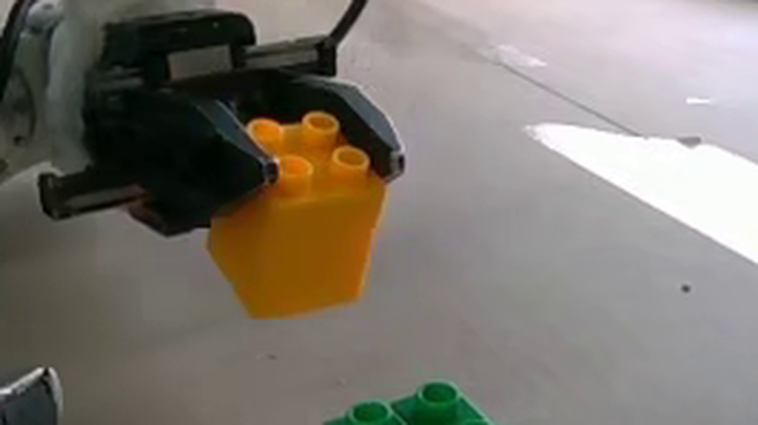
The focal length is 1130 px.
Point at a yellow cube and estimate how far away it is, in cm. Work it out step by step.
Location: (292, 252)
Edges: (273, 314), (322, 115)
Apparent size = √((322 − 273)² + (314 − 115)²) = 205 px
True size ≈ 5.5 cm
Depth = focal length × true size ÷ apparent size = 1130 × 5.5 ÷ 205 = 30.3 cm
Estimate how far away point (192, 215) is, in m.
0.298
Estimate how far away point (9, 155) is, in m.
0.383
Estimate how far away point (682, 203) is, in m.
0.408
